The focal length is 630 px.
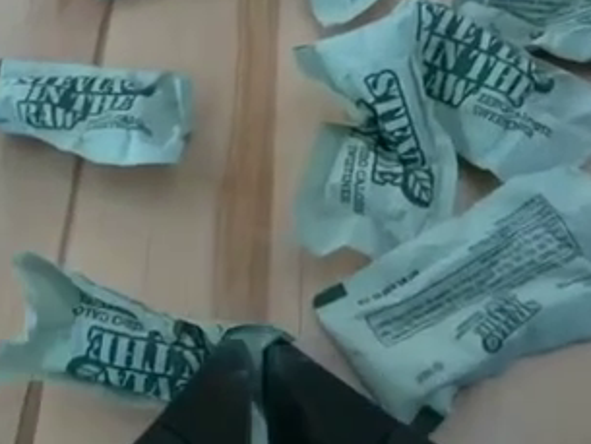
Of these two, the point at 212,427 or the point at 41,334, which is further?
the point at 41,334

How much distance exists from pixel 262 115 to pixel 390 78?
1.17 inches

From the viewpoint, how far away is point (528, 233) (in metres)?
0.121

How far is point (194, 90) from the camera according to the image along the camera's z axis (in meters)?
0.148

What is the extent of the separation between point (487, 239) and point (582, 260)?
0.016 metres

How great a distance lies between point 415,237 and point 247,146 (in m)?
0.043

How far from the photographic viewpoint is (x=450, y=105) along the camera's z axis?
0.134 m

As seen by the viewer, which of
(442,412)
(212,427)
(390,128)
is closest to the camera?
(212,427)

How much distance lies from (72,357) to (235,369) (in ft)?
0.123

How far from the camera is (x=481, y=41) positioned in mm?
133

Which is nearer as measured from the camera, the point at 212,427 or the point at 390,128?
the point at 212,427

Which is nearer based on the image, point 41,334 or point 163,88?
point 41,334

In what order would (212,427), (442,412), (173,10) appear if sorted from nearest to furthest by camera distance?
(212,427), (442,412), (173,10)

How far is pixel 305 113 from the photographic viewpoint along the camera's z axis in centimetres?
14.3

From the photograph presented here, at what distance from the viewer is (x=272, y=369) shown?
9.3 centimetres

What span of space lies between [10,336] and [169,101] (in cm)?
6.0

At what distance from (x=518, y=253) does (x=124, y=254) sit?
75mm

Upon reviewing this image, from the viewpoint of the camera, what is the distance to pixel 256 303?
122 mm

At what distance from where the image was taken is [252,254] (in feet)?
0.417

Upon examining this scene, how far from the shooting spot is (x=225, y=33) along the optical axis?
0.512ft

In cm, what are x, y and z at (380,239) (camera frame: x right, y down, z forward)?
(1.5, 0.3, 12.2)

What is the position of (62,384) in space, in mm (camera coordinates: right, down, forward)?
(-44, 31, 114)

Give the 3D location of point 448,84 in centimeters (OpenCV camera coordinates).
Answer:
(3.0, -2.7, 13.4)
